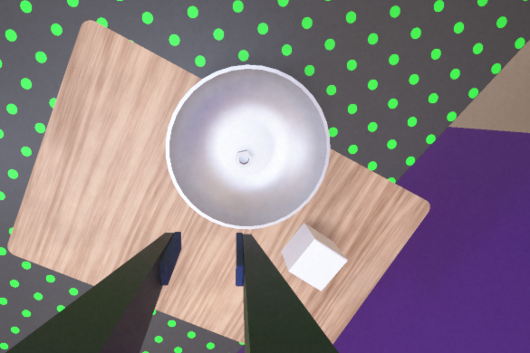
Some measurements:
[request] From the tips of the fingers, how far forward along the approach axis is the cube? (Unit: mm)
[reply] 145 mm
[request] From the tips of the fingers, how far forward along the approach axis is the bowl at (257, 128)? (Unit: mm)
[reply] 186 mm
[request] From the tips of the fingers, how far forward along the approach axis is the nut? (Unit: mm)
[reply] 178 mm
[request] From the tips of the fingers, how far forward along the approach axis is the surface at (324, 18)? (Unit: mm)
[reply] 195 mm
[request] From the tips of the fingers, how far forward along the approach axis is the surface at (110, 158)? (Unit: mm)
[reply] 185 mm
